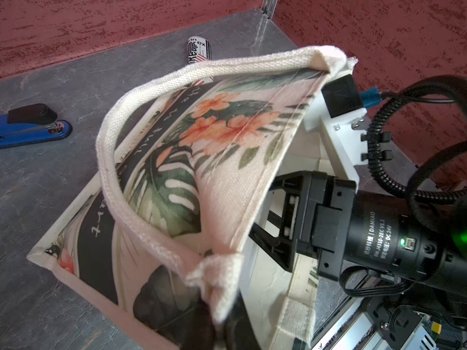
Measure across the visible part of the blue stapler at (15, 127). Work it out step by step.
Real size ≈ 6.3 cm
Opposite edges: (12, 109), (18, 146)
Size in pixels = √((18 − 12)² + (146 − 109)²) = 37 px
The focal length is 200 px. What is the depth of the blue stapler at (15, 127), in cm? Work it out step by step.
Distance from the camera = focal length × real size / size in pixels = 200 × 6.3 / 37 = 34.1 cm
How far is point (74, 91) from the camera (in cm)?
43.3
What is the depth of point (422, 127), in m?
0.492
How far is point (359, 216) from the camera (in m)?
0.143
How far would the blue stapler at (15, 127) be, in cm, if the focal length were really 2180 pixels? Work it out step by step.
Distance from the camera = focal length × real size / size in pixels = 2180 × 6.3 / 37 = 371.2 cm
